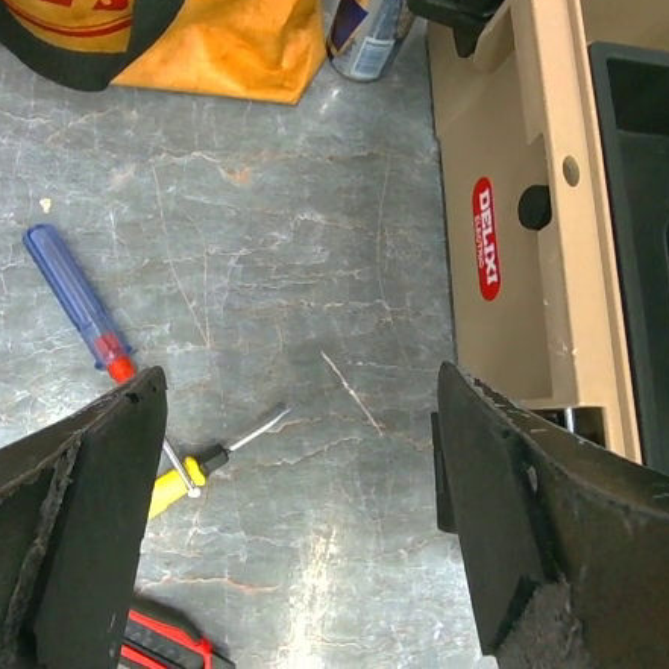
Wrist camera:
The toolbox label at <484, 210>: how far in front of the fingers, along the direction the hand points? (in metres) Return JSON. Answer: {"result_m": 0.20}
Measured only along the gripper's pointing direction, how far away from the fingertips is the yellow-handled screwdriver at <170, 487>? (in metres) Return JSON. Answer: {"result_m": 0.06}
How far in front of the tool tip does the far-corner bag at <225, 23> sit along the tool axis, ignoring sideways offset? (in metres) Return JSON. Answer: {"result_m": 0.30}
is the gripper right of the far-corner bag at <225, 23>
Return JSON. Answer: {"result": true}
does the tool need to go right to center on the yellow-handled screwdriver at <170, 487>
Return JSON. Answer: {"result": false}
